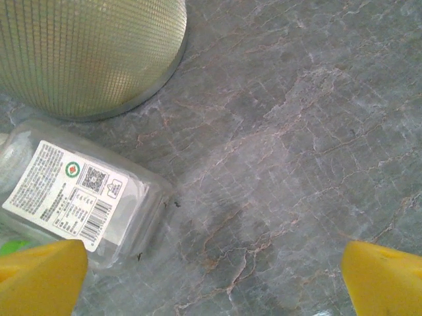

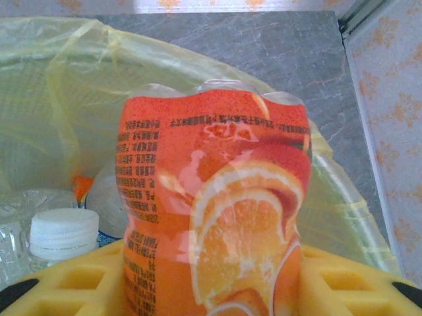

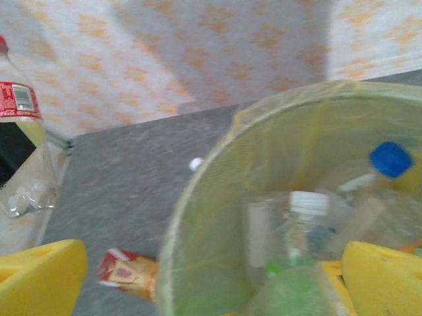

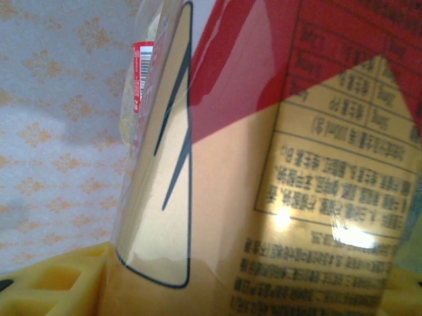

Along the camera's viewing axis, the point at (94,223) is 29 inches out.
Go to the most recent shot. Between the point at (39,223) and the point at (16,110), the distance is 13 inches.
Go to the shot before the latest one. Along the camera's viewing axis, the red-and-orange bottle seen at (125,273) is 18 inches out.
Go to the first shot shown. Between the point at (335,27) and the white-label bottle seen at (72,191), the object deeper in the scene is the point at (335,27).
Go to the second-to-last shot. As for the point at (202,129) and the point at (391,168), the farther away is the point at (202,129).
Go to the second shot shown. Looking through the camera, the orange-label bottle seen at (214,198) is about 2 inches away.
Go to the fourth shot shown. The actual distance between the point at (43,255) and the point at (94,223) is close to 7 inches.
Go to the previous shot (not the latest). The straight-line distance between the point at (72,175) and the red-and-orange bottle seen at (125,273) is 16 inches.
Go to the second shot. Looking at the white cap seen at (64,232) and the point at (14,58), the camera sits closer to the point at (14,58).
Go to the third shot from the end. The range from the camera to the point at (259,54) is 17 inches.
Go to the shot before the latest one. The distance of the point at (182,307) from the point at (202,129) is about 18 inches.
